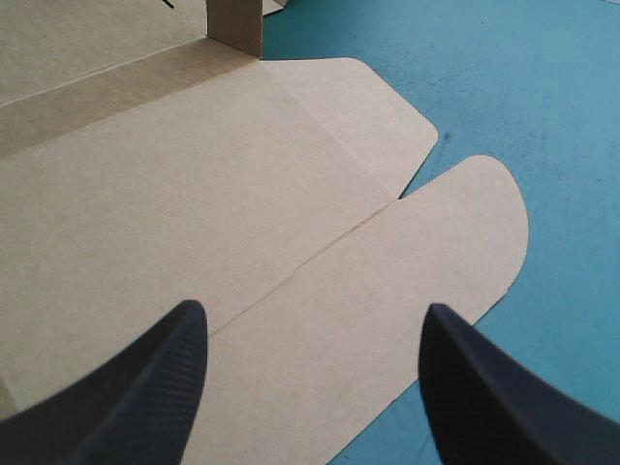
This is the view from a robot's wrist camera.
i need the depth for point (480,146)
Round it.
From the viewpoint of this photo, point (480,146) is 17 in away.
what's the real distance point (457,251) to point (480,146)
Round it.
Point (457,251) and point (480,146) sit about 5 in from each other.
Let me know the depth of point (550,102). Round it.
The camera sees point (550,102) at a depth of 19 in.
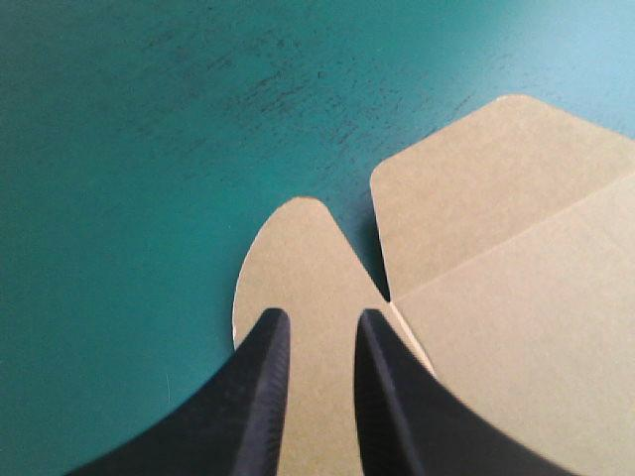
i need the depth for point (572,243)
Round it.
From the viewpoint of this photo, point (572,243) is 11 in away.
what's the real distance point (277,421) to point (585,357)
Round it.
Point (277,421) and point (585,357) sit about 8 in from each other.
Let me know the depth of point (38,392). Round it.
The camera sees point (38,392) at a depth of 11 in.
